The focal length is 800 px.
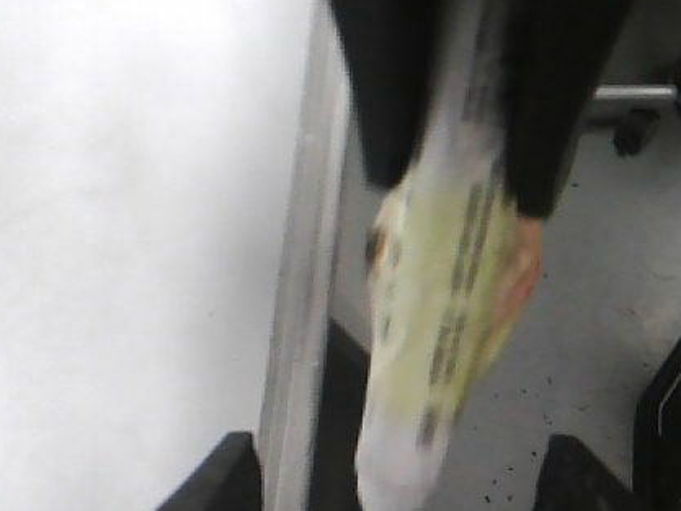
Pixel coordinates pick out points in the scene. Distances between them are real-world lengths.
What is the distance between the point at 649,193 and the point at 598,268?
5.24 inches

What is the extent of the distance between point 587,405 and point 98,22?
0.909 metres

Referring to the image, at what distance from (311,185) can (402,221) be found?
171 millimetres

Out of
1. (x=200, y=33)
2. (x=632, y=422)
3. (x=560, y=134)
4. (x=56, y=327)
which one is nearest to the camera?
(x=560, y=134)

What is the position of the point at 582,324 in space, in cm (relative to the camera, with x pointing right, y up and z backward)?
(32.5, -9.2, -106.4)

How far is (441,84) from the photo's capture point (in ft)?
0.355

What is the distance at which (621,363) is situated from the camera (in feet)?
3.401

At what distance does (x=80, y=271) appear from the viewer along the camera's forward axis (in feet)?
0.774

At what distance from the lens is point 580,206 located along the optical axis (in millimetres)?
1123

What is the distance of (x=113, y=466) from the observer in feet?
0.764

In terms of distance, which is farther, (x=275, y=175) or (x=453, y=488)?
(x=453, y=488)

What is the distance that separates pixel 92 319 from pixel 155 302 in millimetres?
20

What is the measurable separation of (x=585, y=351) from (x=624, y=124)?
1.098 feet

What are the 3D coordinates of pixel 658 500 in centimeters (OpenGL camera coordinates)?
(35.4, -27.2, -87.5)

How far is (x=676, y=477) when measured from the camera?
0.857 m

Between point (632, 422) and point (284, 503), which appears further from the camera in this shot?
point (632, 422)

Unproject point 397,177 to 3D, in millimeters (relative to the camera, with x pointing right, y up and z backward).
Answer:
(8, 11, -118)

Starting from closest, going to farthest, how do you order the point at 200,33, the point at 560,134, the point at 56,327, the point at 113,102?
the point at 560,134
the point at 56,327
the point at 113,102
the point at 200,33

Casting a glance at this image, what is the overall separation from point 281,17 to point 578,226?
893 millimetres

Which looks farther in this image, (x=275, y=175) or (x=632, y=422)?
(x=632, y=422)

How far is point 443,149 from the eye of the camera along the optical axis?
0.110 meters

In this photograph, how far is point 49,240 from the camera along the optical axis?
232 mm

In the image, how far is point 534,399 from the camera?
104.3 cm
